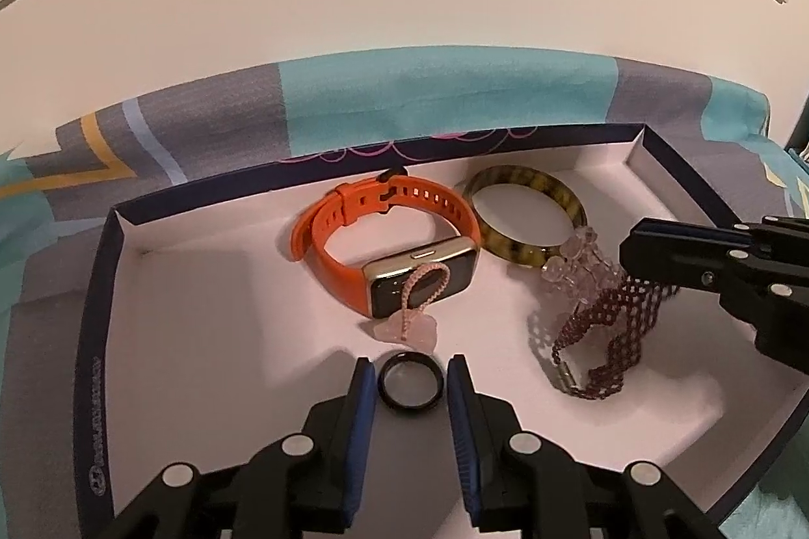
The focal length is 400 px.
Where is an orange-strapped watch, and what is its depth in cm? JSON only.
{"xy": [372, 289], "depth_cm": 13.2}
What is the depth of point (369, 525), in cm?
10.2
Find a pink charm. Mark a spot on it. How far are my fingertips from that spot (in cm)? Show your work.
Where the fingertips would meet: at (408, 371), depth ~ 13.1 cm
Pink charm: at (408, 327), depth ~ 13.9 cm
Ahead = object depth - fingertip depth = 13.9 - 13.1 = 0.8 cm
Right of the fingertips ~ 0.0 cm
Down from the fingertips ~ -1.4 cm
Total distance = sqrt(ahead**2 + right**2 + down**2) = sqrt(0.8**2 + 0.0**2 + (-1.4)**2) = 1.6 cm
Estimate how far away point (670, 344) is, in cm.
14.8
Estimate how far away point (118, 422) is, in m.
0.100
